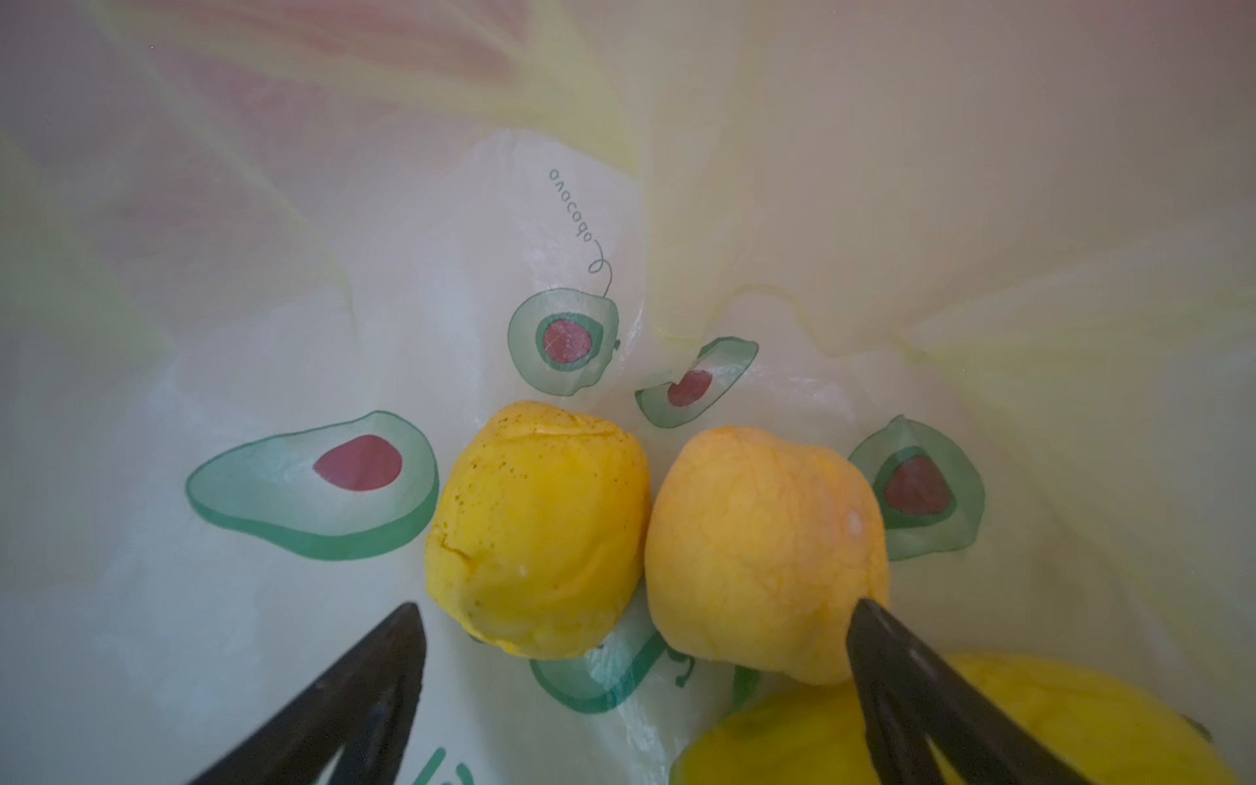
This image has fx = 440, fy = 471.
Which direction, right or left, gets the yellow fruit at [536, 529] over to the yellow-orange fruit at [764, 554]?
Right.
Is the yellow-orange fruit at [764, 554] wider than what fits between fingers that open to 26 mm?
Yes.
